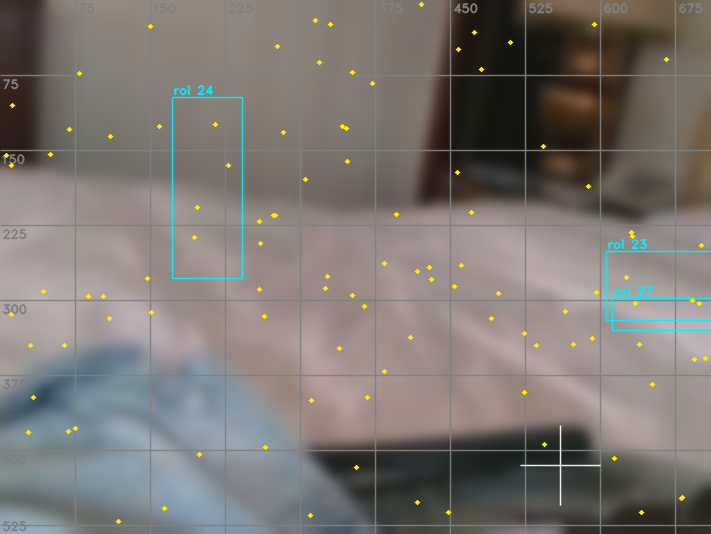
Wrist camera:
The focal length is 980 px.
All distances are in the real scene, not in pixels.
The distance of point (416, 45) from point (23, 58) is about 1.51 metres.
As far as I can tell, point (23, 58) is 2.80 metres from the camera.
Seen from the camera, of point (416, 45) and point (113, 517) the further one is point (416, 45).
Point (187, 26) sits 3.38 metres from the camera.
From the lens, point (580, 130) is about 2.63 metres away.
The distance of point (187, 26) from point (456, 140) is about 1.06 metres.
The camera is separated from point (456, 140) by 3.79 metres.
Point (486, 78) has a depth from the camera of 3.72 metres.
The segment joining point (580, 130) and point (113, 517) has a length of 2.30 metres.
